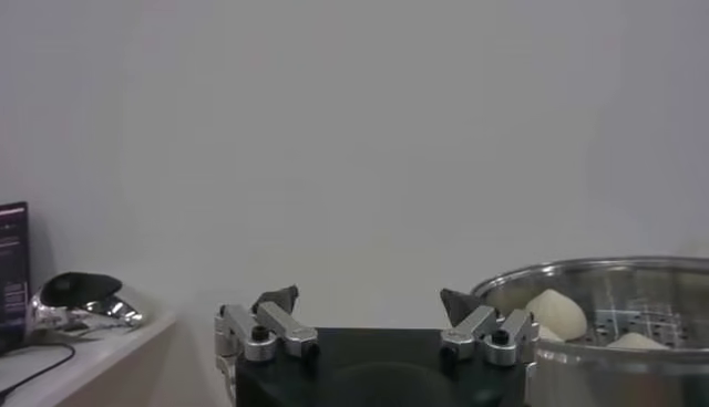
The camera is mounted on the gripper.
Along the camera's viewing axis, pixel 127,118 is 0.67 metres out.
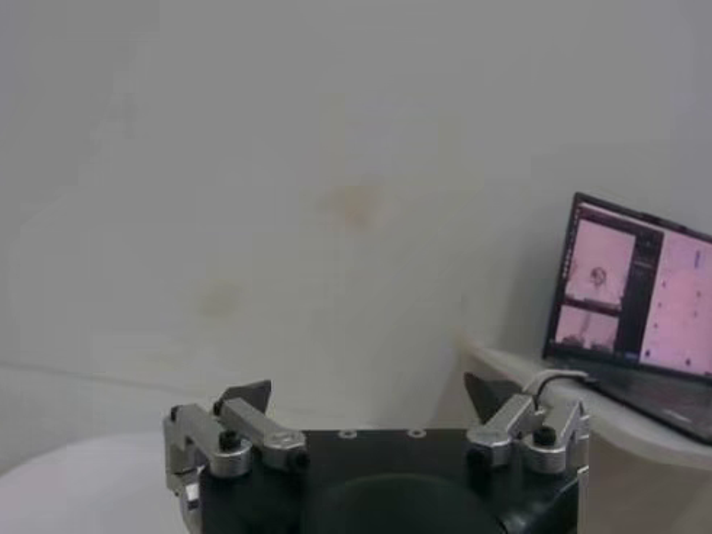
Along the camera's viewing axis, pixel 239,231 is 0.68 metres out.
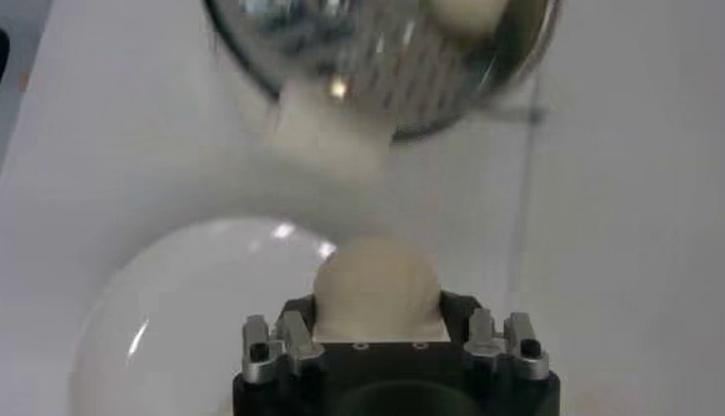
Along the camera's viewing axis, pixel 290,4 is 0.34 metres out.
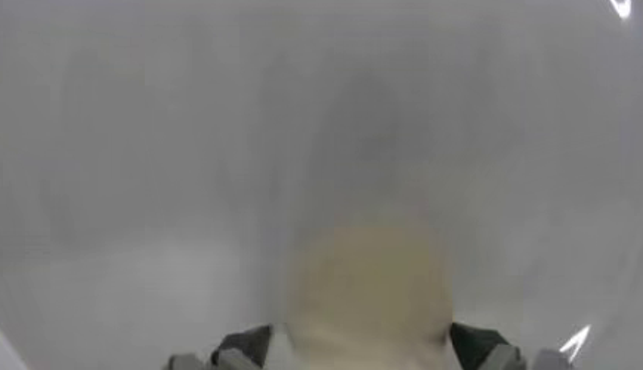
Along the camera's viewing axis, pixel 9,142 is 0.20 metres out.
